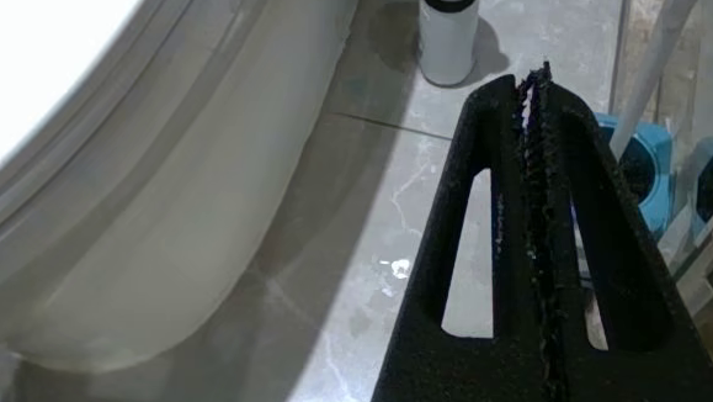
Of the surface at [64, 93] and the surface at [196, 360], the one with the larger depth is the surface at [196, 360].
Of the surface at [707, 247] and the surface at [294, 289], the one with the larger depth is the surface at [294, 289].
The surface at [64, 93] and the surface at [707, 247] sit about 37.4 centimeters from each other.
The range from the camera to the surface at [245, 175] is 69.5 centimeters.
From the lens, the surface at [271, 168] is about 73.7 centimeters away.
Straight-line distance, the surface at [245, 175] to the surface at [196, 360]: 17.0 centimeters.
